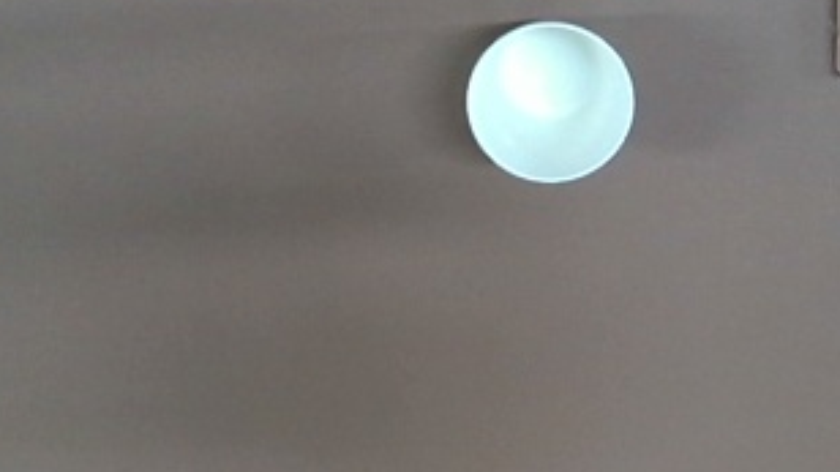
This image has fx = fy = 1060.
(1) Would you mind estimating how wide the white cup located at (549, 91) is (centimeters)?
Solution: around 7.8 cm
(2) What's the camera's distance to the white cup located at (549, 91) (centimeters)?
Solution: around 54.4 cm
